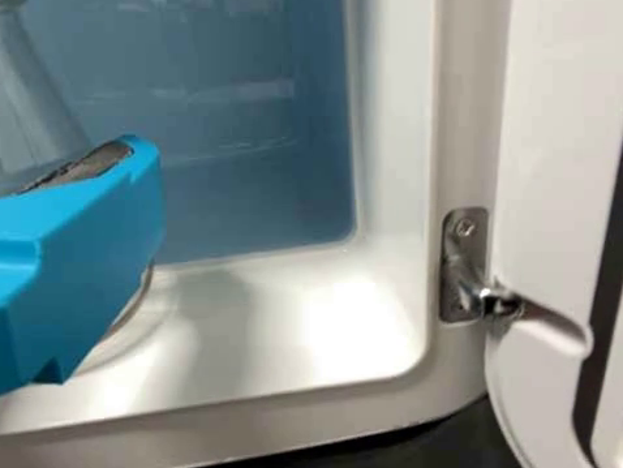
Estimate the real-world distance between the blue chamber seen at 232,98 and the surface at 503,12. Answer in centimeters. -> 12.0 centimeters
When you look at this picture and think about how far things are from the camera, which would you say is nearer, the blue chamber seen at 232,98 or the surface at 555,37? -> the surface at 555,37
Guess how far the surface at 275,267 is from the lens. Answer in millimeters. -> 228 millimeters
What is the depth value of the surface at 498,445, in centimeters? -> 17.1 centimeters
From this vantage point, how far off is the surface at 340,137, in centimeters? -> 22.4 centimeters
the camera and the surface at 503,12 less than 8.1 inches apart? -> yes
